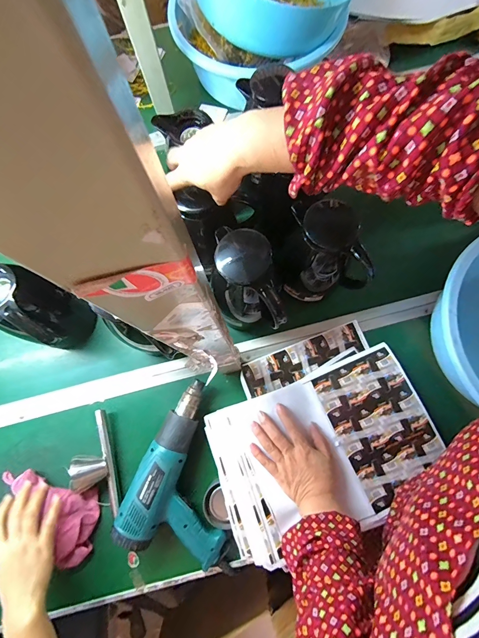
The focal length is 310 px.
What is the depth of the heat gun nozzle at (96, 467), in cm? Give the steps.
Endpoints: (96, 410), (114, 518)
Physical span ~ 19.6 cm
Span in the image = sqrt((114 - 96)**2 + (518 - 410)**2) = 109 px
Depth = focal length * physical span / span in the image = 310 * 19.6 / 109 = 55.7 cm
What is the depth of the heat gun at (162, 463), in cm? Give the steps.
Endpoints: (192, 382), (146, 547)
Physical span ~ 29.8 cm
Span in the image = sqrt((192 - 146)**2 + (547 - 382)**2) = 171 px
Depth = focal length * physical span / span in the image = 310 * 29.8 / 171 = 54.0 cm
